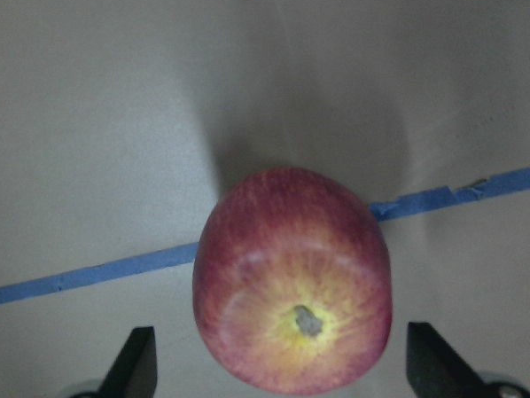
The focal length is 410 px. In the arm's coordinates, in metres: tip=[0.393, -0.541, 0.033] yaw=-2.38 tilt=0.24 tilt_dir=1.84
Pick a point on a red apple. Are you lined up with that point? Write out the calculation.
Red apple: at (292, 300)
Going straight down, the gripper lands at: (278, 333)
Error right in the image ≈ 0.005 m
Error up in the image ≈ 0.031 m
Image right, in the arm's axes = (cos(yaw), sin(yaw)) = (cos(-2.38), sin(-2.38)) = (-0.724, -0.690)
Image up, in the arm's axes = (-sin(yaw), cos(yaw)) = (0.690, -0.724)
Move = error right * image right + error up * image up = 0.005 * (-0.724, -0.690) + 0.031 * (0.690, -0.724) = (0.018, -0.026) m
New position = tip + move = (0.393, -0.541) + (0.018, -0.026) = (0.411, -0.567) m
Length of the move = sqrt(0.018^2 + (-0.026)^2) = 0.032 m
Lined up (within 0.02 m)? 0.032 >= 0.02, so no
